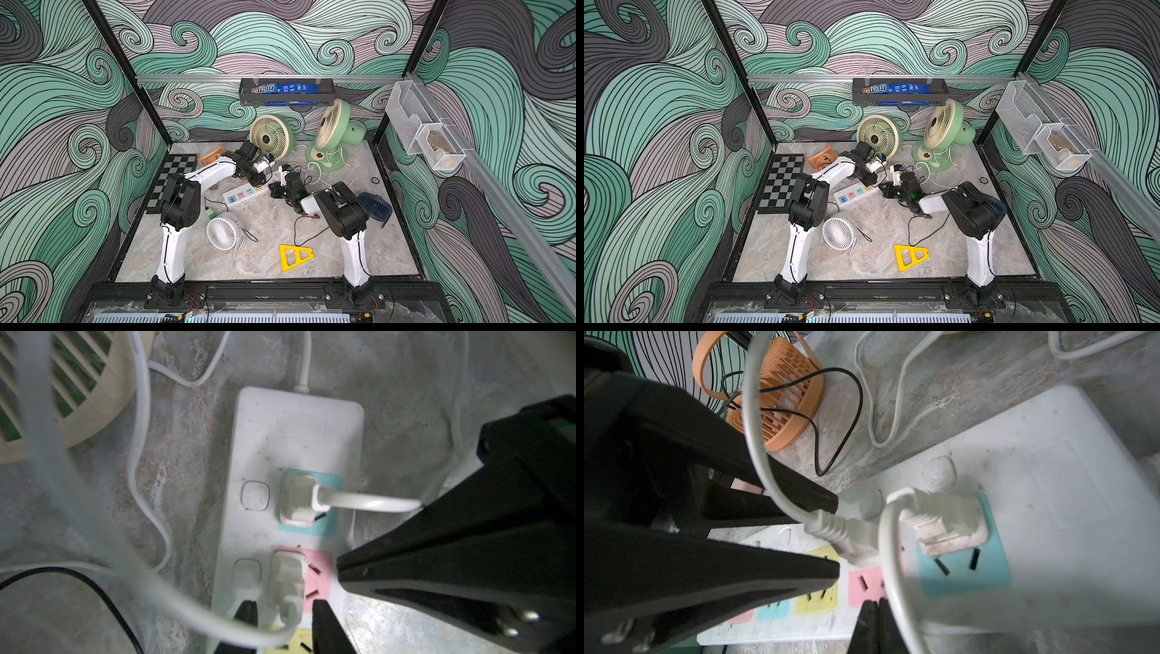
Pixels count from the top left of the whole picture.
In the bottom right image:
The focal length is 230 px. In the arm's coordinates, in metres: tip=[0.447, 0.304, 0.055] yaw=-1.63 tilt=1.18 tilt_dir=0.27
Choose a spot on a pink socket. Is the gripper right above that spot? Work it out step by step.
Pink socket: pixel (864, 587)
Spot straight below the gripper: (925, 620)
Gap right in the picture ≈ -0.013 m
Gap up in the picture ≈ 0.011 m
Picture right, in the arm's axes = (cos(yaw), sin(yaw)) = (cos(-1.63), sin(-1.63)) = (-0.059, -0.998)
Picture up, in the arm's axes = (-sin(yaw), cos(yaw)) = (0.998, -0.059)
Move = gap right × picture right + gap up × picture up = -0.013 × (-0.059, -0.998) + 0.011 × (0.998, -0.059) = (0.012, 0.012) m
Goal = tip + move = (0.447, 0.304) + (0.012, 0.012) = (0.459, 0.316) m
Length of the move = √(0.012² + 0.012²) = 0.017 m
Lined up (within 0.02 m)? 0.017 < 0.02, so yes
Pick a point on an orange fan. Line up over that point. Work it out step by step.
Orange fan: pixel (785, 391)
Spot straight below the gripper: (925, 620)
Gap right in the picture ≈ -0.131 m
Gap up in the picture ≈ 0.234 m
Picture right, in the arm's axes = (cos(yaw), sin(yaw)) = (cos(-1.63), sin(-1.63)) = (-0.059, -0.998)
Picture up, in the arm's axes = (-sin(yaw), cos(yaw)) = (0.998, -0.059)
Move = gap right × picture right + gap up × picture up = -0.131 × (-0.059, -0.998) + 0.234 × (0.998, -0.059) = (0.241, 0.117) m
Goal = tip + move = (0.447, 0.304) + (0.241, 0.117) = (0.688, 0.421) m
Length of the move = √(0.241² + 0.117²) = 0.268 m
Lined up to begin with (within 0.02 m)? 0.268 ≥ 0.02, so no
